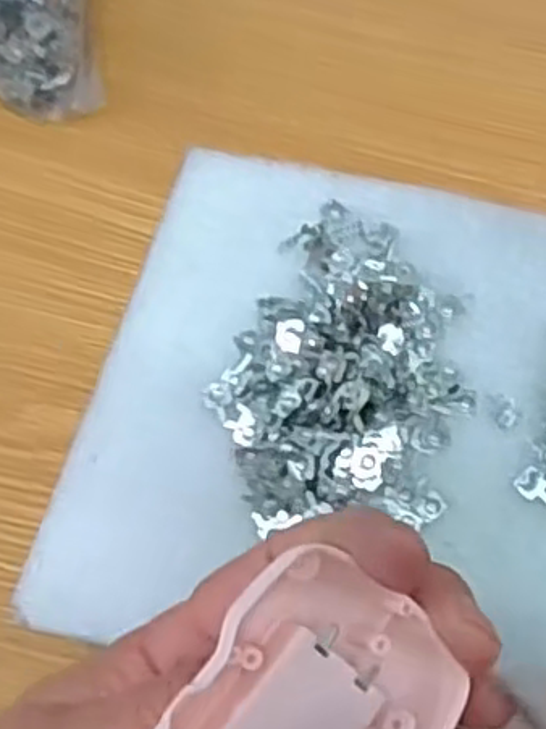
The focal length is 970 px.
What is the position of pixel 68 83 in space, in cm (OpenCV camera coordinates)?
(-7.8, -10.9, 39.4)

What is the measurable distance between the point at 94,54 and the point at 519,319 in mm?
202

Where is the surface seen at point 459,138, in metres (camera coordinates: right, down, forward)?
(0.076, -0.092, 0.386)

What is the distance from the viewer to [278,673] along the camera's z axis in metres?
0.195

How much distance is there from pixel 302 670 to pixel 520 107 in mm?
273

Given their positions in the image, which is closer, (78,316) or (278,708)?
(278,708)

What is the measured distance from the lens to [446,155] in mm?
383

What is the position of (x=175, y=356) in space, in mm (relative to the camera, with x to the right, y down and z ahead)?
(-33, -3, 346)

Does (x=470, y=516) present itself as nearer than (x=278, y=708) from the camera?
No

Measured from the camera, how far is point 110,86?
15.83 inches

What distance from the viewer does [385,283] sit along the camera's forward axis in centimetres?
34.5

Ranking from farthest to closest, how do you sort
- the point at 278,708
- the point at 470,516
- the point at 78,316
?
the point at 78,316 → the point at 470,516 → the point at 278,708

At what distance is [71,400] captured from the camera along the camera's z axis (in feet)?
1.182

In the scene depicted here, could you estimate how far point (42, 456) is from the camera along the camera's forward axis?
0.351 meters

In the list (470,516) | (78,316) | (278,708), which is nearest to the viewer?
(278,708)

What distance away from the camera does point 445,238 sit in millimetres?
359

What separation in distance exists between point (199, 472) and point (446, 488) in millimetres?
83

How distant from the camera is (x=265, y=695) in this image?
194 millimetres

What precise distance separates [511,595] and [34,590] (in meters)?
0.153

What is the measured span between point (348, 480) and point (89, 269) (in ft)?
0.441

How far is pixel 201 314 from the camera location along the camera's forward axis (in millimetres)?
352

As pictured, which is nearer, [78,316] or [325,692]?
[325,692]

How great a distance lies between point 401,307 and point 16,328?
141mm
